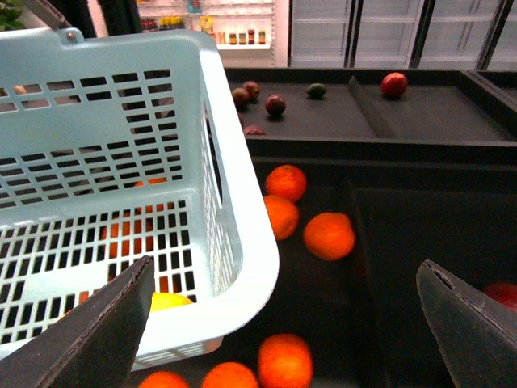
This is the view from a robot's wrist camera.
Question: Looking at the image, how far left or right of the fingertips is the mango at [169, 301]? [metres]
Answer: 0.090 left

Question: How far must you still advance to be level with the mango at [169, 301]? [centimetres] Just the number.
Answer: 12.9

